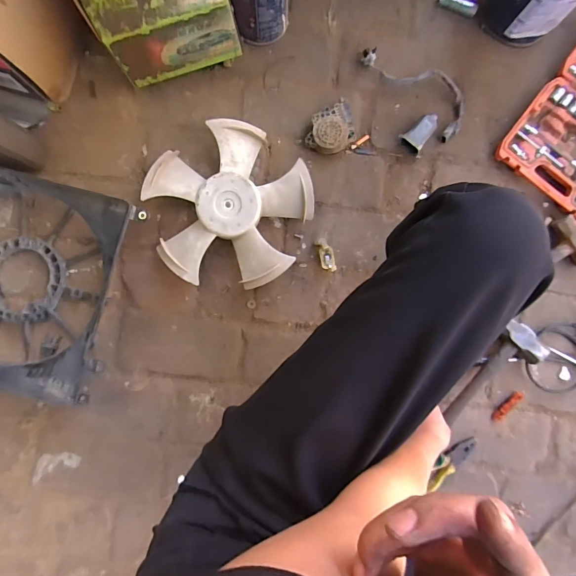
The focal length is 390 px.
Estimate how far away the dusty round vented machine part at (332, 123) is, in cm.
73.8
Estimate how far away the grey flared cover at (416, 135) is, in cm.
74.8
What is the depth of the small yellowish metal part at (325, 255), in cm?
74.5
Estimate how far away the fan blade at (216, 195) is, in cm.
72.0
